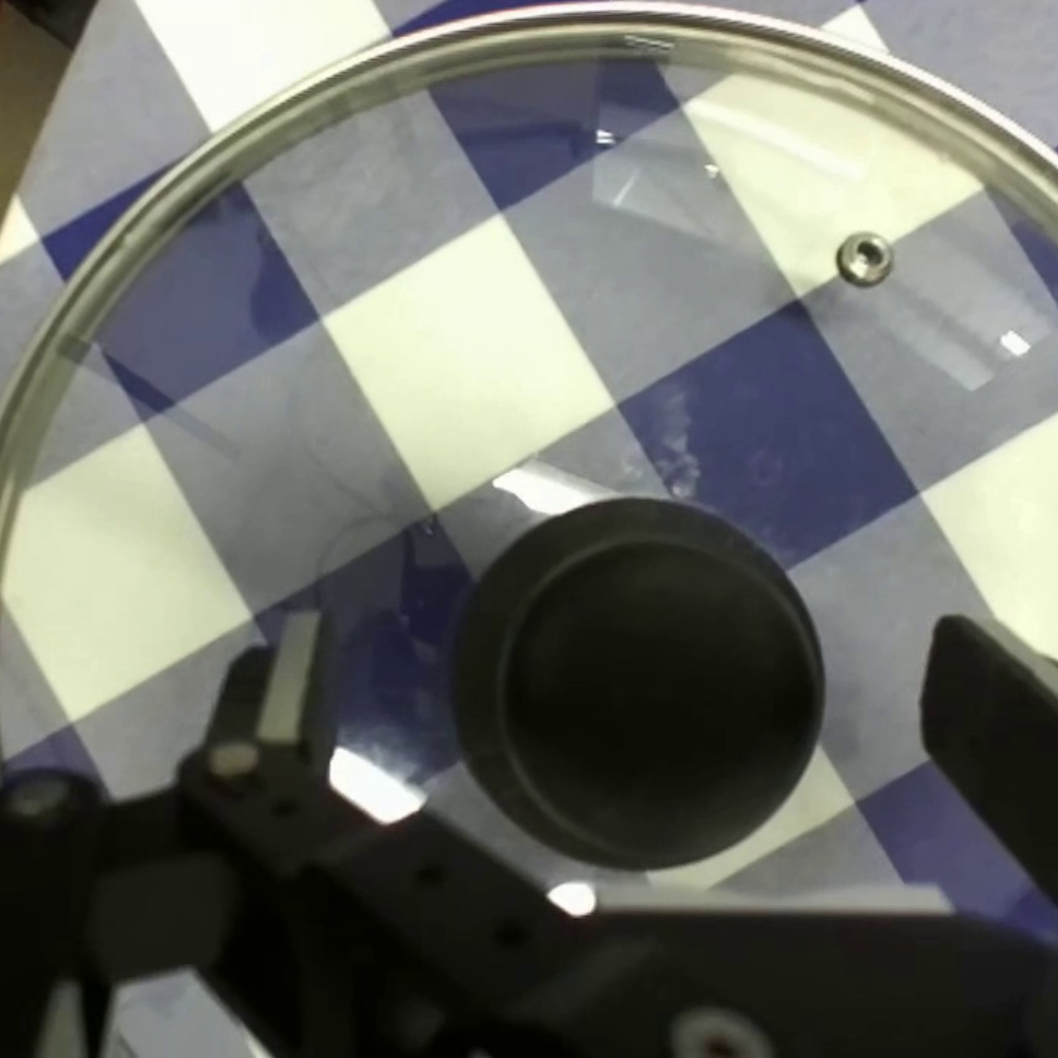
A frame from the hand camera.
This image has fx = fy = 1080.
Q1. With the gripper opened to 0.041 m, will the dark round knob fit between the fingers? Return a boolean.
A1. False

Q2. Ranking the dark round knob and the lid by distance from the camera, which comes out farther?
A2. The lid.

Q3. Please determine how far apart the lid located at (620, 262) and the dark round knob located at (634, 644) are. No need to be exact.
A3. 0.09 m.

